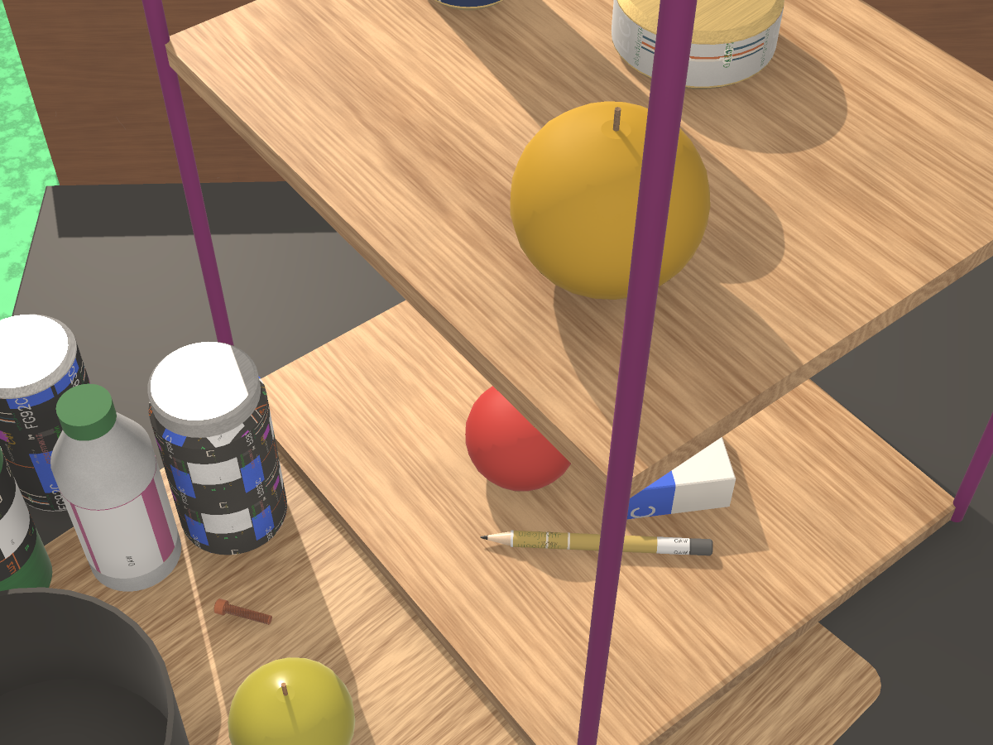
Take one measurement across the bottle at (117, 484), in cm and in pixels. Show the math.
Physical size: about 5.5 cm
Edge pixels: (66, 504), (159, 468)
Size in pixels = sqrt((159 - 66)^2 + (504 - 468)^2) = 100 px
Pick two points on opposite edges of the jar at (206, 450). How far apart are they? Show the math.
Physical size: about 6.5 cm
Edge pixels: (162, 459), (274, 437)
Size in pixels = sqrt((274 - 162)^2 + (459 - 437)^2) = 114 px
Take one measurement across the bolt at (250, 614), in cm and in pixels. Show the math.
Physical size: about 3.6 cm
Edge pixels: (214, 604), (271, 621)
Size in pixels = sqrt((271 - 214)^2 + (621 - 604)^2) = 59 px
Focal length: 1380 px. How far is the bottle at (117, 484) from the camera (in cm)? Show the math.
Depth = focal length * physical size / size in pixels = 1380 * 5.5 / 100 = 75.9 cm
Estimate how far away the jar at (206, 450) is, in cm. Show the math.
Depth = focal length * physical size / size in pixels = 1380 * 6.5 / 114 = 78.7 cm
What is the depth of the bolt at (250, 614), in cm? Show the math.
Depth = focal length * physical size / size in pixels = 1380 * 3.6 / 59 = 84.2 cm
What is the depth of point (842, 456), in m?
0.902
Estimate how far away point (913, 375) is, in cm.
96.7
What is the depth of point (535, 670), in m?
0.800
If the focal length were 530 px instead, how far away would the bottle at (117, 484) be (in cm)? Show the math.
Depth = focal length * physical size / size in pixels = 530 * 5.5 / 100 = 29.1 cm
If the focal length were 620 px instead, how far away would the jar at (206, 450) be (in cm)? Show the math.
Depth = focal length * physical size / size in pixels = 620 * 6.5 / 114 = 35.4 cm
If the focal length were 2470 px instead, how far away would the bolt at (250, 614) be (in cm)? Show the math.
Depth = focal length * physical size / size in pixels = 2470 * 3.6 / 59 = 150.7 cm
